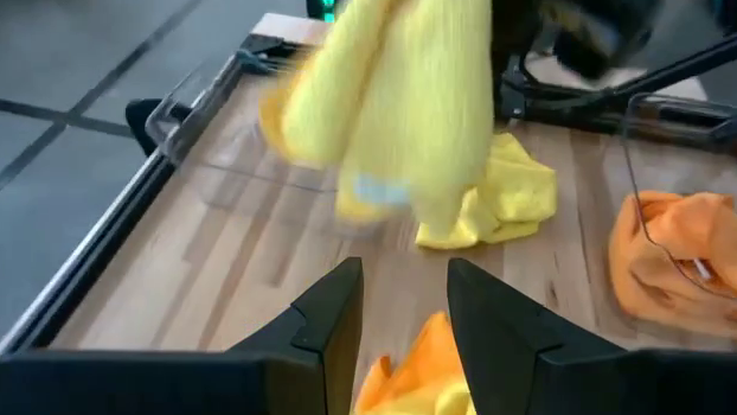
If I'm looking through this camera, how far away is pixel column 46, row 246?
136.9 cm, roughly.

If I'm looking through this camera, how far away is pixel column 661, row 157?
51.2 cm, roughly.

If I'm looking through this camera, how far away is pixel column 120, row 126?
175.6 cm, roughly.

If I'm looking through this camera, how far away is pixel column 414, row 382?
31.9 cm, roughly.

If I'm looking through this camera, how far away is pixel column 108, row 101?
186.2 cm, roughly.

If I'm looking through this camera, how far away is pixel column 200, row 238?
42.2 cm, roughly.

